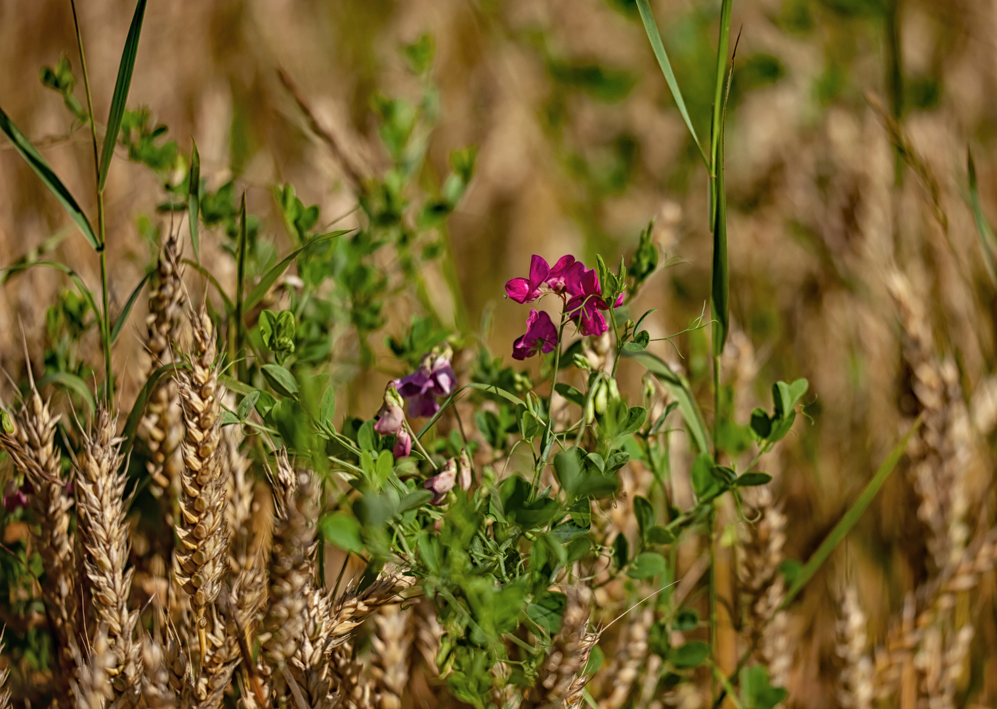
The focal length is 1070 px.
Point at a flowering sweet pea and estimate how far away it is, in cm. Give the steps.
Position in the image: (394, 421)
Opposite edges: (388, 383), (402, 457)
Span in pixels = sqrt((402 - 388)**2 + (457 - 383)**2) = 75 px
True span ~ 1.7 cm
Distance = focal length * true span / span in pixels = 1070 * 1.7 / 75 = 24.3 cm
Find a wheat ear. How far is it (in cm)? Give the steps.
Position in the image: (201, 482)
Opposite edges: (201, 311), (203, 658)
Span in pixels = sqrt((203 - 201)**2 + (658 - 311)**2) = 347 px
True span ~ 7.8 cm
Distance = focal length * true span / span in pixels = 1070 * 7.8 / 347 = 24.1 cm
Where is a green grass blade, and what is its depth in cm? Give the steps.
Position in the image: (849, 516)
Opposite edges: (782, 606), (921, 417)
Span in pixels = sqrt((921 - 782)**2 + (606 - 417)**2) = 235 px
True span ~ 6.9 cm
Distance = focal length * true span / span in pixels = 1070 * 6.9 / 235 = 31.4 cm
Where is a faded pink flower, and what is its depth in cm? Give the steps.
Position in the image: (428, 382)
Opposite edges: (410, 415), (449, 346)
Span in pixels = sqrt((449 - 410)**2 + (415 - 346)**2) = 79 px
True span ~ 1.9 cm
Distance = focal length * true span / span in pixels = 1070 * 1.9 / 79 = 25.7 cm
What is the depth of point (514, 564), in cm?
24.2
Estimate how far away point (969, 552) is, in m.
0.353
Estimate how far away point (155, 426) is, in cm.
29.1
